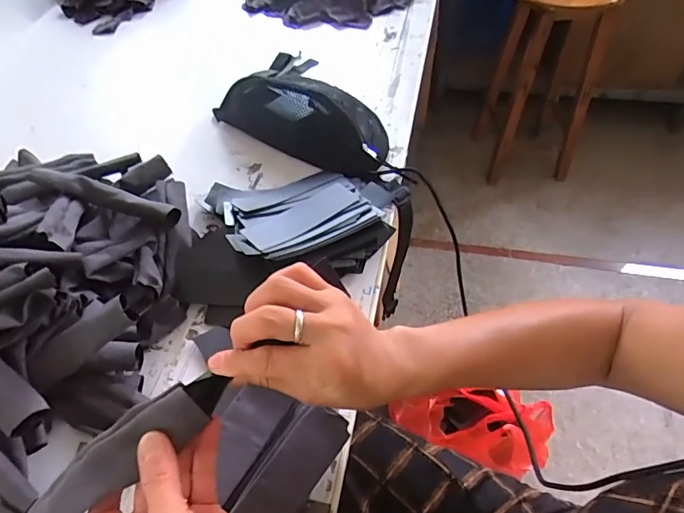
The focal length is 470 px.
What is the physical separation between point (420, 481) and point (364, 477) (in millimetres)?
64

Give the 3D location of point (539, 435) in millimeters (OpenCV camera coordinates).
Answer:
(393, 361, 930)

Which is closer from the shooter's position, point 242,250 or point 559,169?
point 242,250

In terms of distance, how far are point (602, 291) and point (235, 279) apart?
1407mm

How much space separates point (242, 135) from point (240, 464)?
0.53 m

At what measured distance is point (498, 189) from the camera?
1.86m

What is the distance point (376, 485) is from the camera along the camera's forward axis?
514mm

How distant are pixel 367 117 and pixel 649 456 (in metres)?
1.07

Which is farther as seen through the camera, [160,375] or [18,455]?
[160,375]

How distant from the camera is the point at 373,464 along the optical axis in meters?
0.52

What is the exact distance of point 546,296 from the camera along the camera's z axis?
5.472 ft

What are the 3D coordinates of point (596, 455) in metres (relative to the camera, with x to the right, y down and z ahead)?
(0.629, 0.494, 1.154)

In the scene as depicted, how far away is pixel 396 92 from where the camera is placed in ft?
2.66

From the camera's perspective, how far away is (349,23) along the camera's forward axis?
3.264 ft

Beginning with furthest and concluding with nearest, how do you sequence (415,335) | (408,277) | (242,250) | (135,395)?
(408,277), (242,250), (135,395), (415,335)

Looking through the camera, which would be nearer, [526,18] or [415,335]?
[415,335]

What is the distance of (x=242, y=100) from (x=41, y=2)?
0.65 metres

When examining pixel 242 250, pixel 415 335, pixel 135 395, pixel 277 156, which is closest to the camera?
pixel 415 335

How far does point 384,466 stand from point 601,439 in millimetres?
893

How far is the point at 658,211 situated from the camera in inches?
70.69

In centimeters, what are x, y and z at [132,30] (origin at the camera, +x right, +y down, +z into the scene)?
(-46.0, -49.2, 104.4)

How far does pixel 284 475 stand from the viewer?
1.218 feet

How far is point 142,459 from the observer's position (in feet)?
0.88
